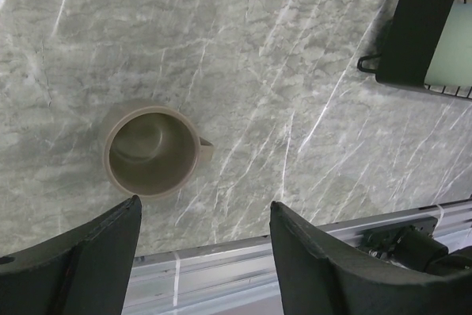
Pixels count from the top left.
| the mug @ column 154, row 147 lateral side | Left |
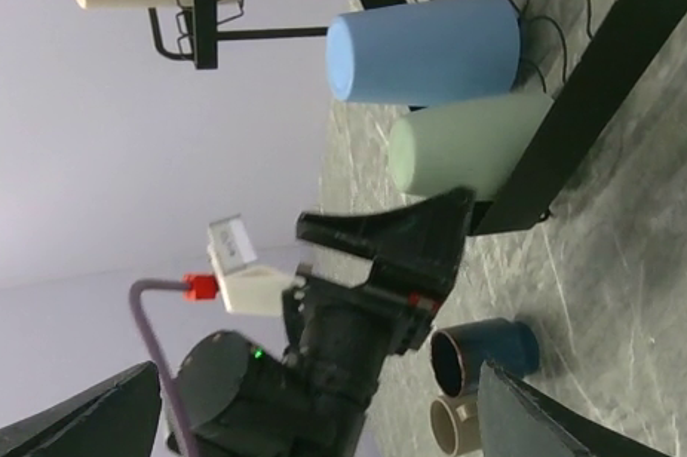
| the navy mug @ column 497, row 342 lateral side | Right |
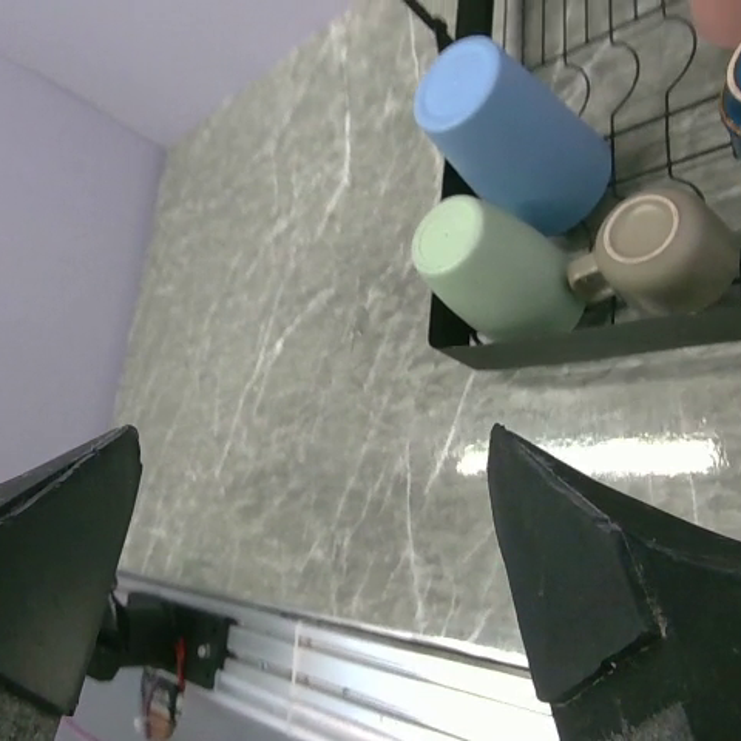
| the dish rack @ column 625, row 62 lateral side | Right |
